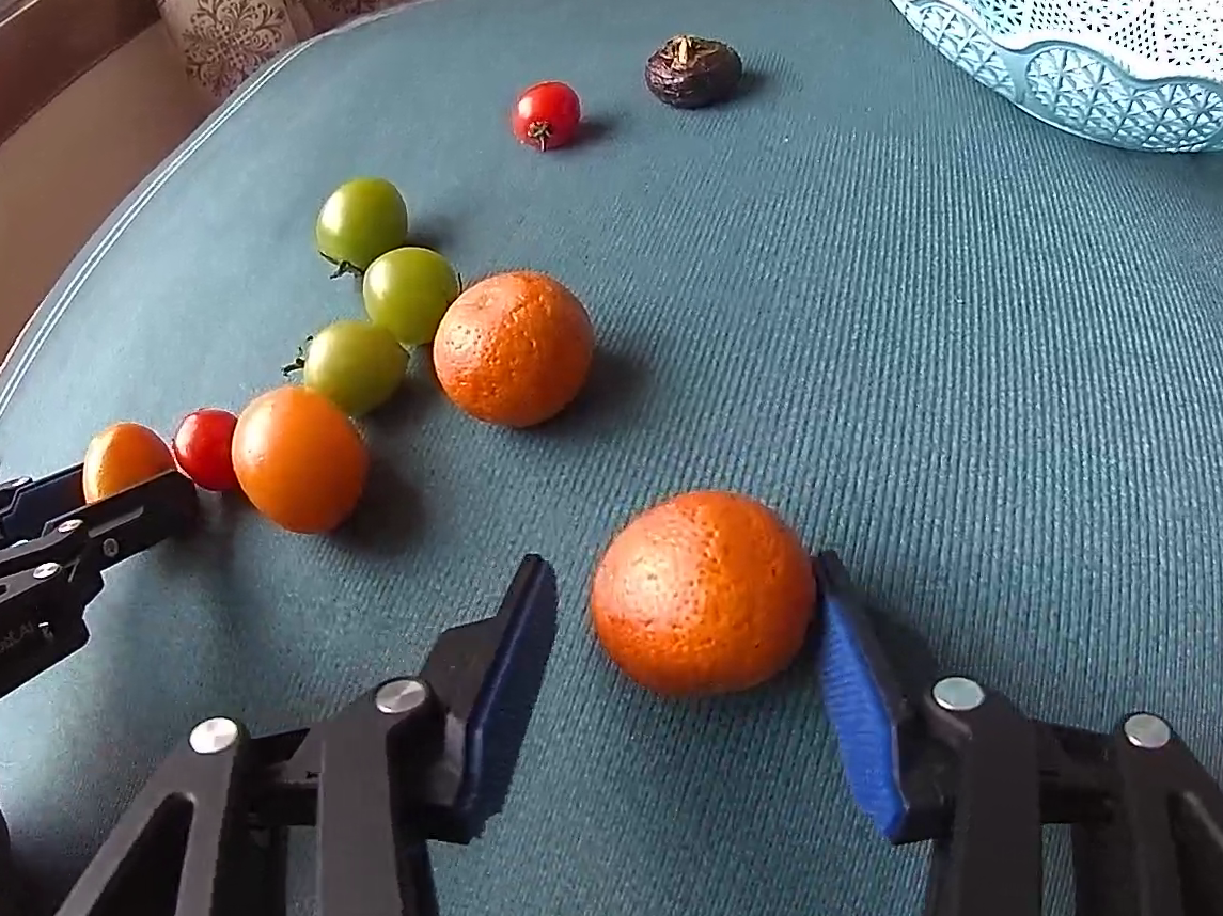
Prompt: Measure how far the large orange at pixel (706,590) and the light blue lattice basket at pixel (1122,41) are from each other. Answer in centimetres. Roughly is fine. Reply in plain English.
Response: The light blue lattice basket at pixel (1122,41) lies at a distance from the large orange at pixel (706,590) of about 34 cm.

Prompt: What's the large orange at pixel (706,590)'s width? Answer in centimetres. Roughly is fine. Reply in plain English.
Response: The estimated width of the large orange at pixel (706,590) is 4 cm.

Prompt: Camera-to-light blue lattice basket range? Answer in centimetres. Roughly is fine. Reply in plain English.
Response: Seen from the camera, the light blue lattice basket lies at a depth of 24 cm.

